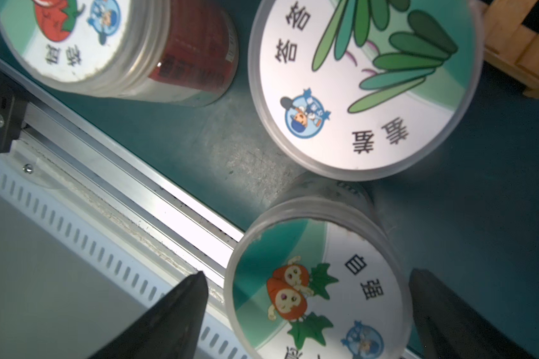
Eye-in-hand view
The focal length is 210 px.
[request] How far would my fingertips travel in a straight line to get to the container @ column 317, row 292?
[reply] approx 11 mm
